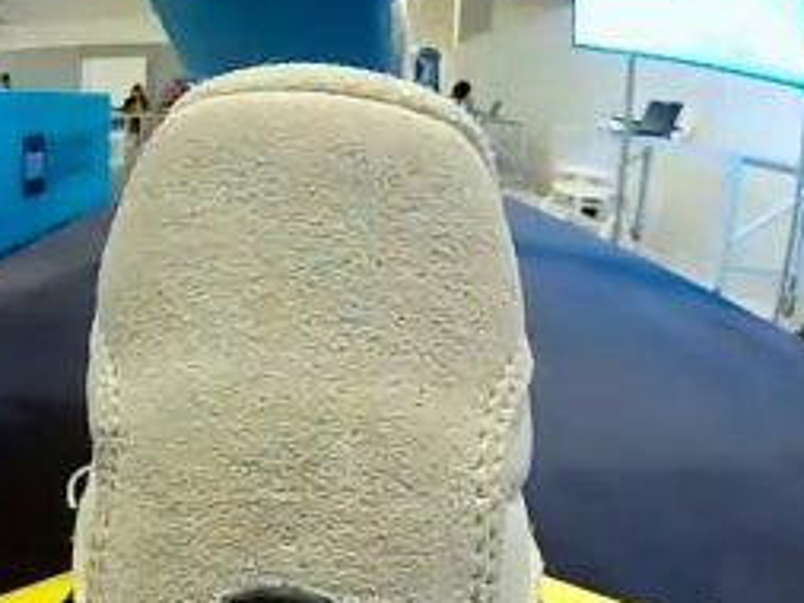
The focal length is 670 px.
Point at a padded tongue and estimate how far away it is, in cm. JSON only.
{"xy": [309, 363], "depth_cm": 8.1}
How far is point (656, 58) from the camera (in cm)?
174.2
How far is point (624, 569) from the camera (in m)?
0.183
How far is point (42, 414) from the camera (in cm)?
26.3
